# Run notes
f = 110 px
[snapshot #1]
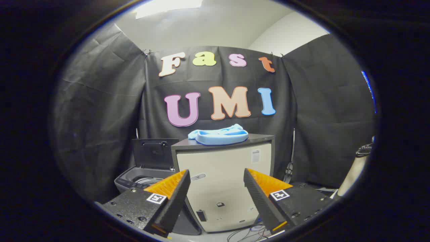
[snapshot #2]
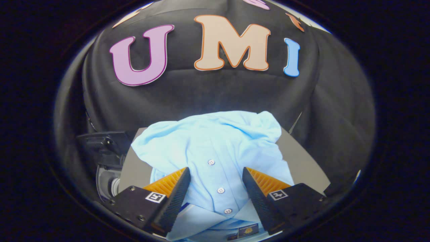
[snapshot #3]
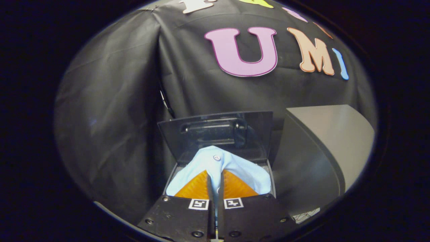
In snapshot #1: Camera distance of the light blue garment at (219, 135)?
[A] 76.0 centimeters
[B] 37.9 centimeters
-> [B]
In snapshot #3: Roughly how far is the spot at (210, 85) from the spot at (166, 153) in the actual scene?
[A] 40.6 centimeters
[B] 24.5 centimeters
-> [A]
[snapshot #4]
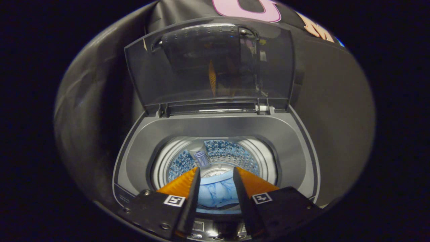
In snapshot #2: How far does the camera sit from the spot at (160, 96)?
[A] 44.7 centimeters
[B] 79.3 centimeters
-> [A]
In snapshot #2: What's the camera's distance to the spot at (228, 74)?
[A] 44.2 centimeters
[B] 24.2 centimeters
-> [A]
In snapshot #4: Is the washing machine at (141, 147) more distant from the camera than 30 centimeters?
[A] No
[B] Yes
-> [A]
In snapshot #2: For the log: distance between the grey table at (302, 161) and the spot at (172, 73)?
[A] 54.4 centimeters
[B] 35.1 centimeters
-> [A]
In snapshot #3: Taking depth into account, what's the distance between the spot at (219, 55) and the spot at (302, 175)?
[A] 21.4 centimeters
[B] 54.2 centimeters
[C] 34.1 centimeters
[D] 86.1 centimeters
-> [B]
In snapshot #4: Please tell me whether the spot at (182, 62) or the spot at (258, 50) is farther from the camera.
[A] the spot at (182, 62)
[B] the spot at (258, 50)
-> [A]
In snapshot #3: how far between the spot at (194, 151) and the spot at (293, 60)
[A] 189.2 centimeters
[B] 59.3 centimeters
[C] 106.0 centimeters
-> [B]
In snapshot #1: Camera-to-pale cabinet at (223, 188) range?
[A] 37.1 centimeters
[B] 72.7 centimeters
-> [A]
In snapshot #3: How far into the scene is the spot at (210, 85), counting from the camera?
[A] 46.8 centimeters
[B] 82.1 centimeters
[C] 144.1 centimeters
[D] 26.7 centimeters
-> [A]
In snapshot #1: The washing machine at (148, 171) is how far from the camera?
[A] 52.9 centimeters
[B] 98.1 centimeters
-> [A]
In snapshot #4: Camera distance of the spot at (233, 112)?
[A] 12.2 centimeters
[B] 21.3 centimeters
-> [B]
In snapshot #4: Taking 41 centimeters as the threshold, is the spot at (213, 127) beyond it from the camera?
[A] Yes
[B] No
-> [B]
